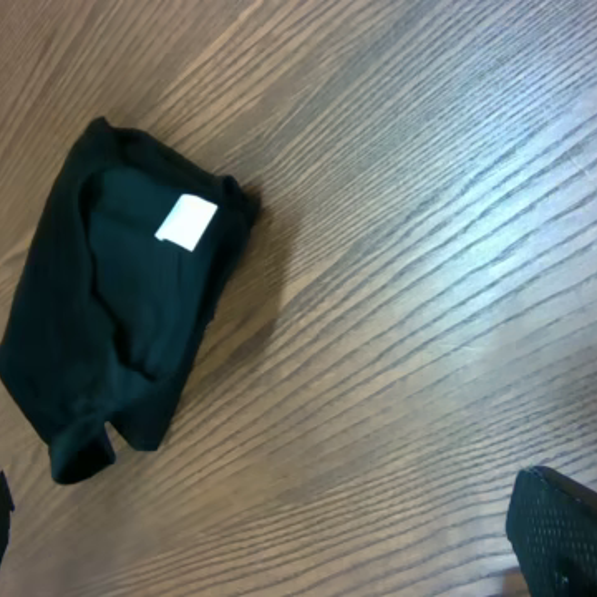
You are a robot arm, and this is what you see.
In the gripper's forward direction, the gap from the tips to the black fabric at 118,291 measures 26.2cm.
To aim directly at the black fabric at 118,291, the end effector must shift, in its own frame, down.
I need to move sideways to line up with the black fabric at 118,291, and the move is 9.7cm left.
